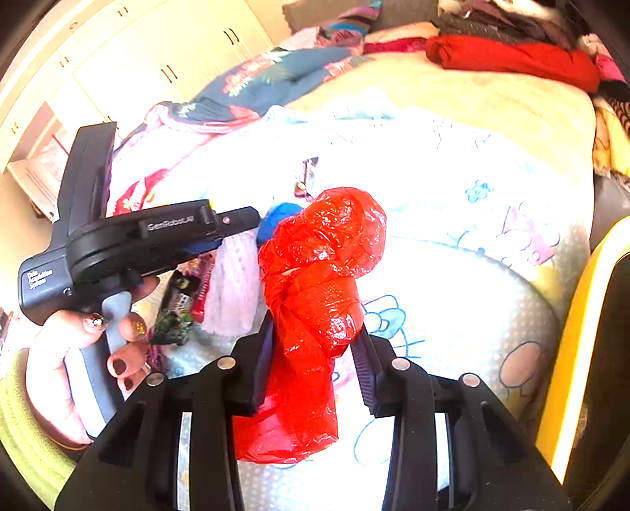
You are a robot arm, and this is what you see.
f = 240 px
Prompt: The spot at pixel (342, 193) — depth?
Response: approx. 0.118 metres

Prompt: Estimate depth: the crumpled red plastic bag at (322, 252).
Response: approx. 0.108 metres

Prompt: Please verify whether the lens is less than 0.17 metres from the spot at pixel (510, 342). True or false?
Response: true

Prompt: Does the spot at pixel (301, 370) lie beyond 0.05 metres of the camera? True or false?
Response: true

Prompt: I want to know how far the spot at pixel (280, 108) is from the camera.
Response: approx. 0.406 metres

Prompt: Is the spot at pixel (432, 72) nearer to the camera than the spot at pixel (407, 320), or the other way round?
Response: the spot at pixel (407, 320)

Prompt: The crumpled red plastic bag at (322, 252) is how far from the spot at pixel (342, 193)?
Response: approx. 0.033 metres

